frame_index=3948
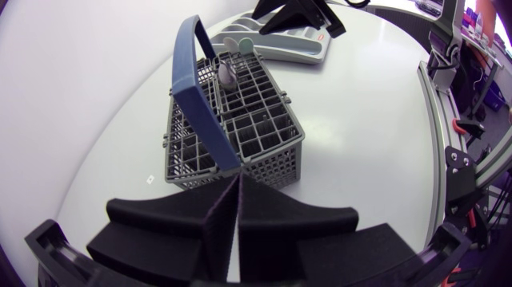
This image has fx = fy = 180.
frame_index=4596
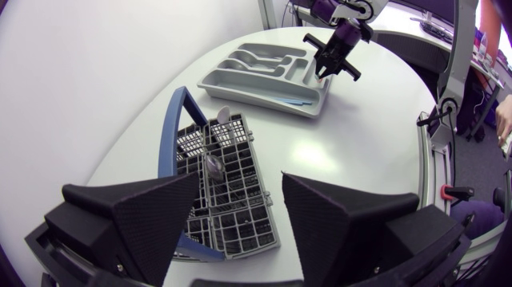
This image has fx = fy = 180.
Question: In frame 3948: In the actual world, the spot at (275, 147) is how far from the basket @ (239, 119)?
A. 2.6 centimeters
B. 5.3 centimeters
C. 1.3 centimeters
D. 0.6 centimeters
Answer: B.

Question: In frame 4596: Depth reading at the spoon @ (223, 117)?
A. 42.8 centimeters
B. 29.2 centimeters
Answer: B.

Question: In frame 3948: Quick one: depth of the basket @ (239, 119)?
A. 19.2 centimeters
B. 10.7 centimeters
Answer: A.

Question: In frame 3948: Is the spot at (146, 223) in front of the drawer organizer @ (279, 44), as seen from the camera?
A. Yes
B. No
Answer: A.

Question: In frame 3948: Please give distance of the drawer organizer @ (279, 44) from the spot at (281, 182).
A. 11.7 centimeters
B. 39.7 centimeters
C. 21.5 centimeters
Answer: B.

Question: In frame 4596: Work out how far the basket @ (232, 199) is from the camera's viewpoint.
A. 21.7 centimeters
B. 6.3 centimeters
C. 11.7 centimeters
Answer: A.

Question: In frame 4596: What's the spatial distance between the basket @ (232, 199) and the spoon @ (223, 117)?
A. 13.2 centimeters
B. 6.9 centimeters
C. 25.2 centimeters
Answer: A.

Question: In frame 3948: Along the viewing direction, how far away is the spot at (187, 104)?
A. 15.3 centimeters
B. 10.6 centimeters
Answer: B.

